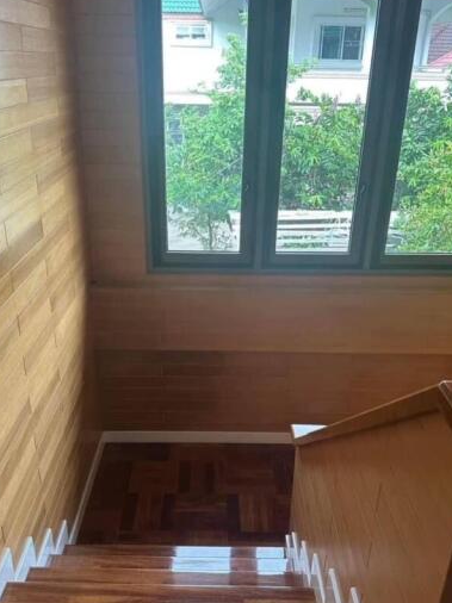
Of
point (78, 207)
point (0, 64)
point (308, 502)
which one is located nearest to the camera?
point (0, 64)

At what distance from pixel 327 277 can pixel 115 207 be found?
4.16 feet

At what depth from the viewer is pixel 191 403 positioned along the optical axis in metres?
3.59

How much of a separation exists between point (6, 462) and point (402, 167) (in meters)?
2.49

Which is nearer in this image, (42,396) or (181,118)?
(42,396)

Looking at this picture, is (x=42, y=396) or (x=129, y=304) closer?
(x=42, y=396)

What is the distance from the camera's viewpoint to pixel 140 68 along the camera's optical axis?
2958 mm

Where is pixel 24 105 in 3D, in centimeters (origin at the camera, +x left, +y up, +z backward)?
(75, 72, -214)

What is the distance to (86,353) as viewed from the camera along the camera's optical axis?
125 inches

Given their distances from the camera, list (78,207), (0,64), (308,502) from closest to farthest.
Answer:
(0,64), (308,502), (78,207)

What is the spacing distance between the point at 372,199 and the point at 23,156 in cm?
192

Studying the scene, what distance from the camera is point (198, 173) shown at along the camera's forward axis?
320 cm

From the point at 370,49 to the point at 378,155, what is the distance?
0.52 m

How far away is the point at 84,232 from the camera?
122 inches

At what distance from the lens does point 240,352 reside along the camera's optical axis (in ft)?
11.3

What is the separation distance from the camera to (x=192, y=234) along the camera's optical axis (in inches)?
131

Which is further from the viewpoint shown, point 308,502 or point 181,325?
point 181,325

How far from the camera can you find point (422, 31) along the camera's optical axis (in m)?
2.93

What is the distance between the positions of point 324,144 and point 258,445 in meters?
1.89

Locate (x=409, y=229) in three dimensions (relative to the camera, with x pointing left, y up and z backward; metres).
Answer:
(-1.05, 0.41, -3.29)

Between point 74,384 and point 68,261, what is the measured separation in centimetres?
64

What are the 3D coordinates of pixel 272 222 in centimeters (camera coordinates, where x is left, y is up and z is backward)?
(-26, 45, -327)

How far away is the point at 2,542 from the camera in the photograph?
189 cm
